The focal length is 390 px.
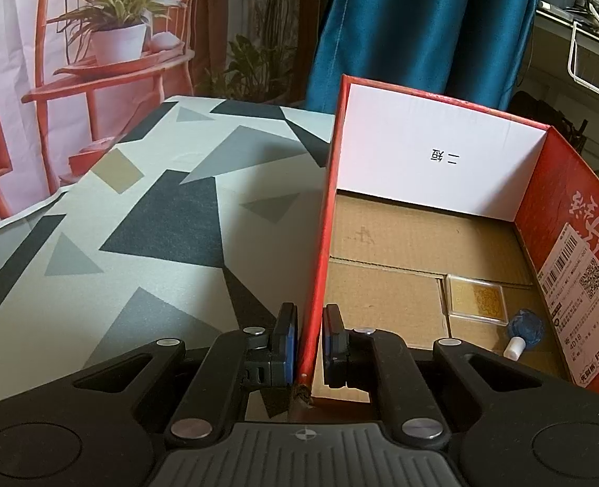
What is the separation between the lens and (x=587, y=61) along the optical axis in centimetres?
59.6

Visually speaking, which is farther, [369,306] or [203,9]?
[203,9]

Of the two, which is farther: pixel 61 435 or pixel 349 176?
pixel 349 176

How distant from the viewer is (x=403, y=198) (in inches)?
15.51

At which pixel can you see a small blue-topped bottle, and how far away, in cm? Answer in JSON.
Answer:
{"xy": [524, 330], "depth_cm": 27.1}

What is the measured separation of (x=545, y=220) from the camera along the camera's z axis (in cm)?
32.9

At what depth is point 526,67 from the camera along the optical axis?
3.497ft

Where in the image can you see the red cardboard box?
(322, 244)

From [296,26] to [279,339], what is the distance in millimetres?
1277

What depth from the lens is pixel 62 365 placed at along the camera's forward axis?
0.228m

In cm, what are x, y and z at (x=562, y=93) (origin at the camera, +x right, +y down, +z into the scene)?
(88.9, -49.2, 103.2)

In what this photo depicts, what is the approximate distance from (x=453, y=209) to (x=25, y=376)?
1.379 feet

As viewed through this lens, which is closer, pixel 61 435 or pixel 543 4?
pixel 61 435

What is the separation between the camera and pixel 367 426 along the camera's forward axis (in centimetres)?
6.2

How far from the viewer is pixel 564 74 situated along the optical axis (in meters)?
0.992

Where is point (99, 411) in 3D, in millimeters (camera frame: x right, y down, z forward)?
(-37, 32, 62)

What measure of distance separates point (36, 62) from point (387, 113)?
74.7cm

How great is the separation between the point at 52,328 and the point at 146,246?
111mm

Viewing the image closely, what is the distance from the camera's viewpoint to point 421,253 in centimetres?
35.2
